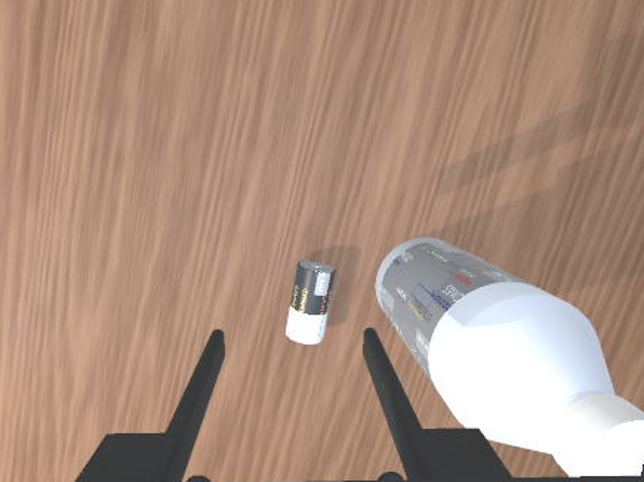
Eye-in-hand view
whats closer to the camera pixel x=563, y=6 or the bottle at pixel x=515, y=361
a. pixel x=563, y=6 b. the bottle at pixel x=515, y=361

b

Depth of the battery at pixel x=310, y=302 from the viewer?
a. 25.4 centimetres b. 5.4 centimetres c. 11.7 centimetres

a

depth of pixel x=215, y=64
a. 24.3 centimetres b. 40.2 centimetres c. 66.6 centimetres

a

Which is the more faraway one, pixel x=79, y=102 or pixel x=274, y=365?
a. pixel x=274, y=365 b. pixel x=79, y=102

a

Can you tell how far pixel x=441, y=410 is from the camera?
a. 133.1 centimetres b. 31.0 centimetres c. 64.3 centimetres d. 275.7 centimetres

b

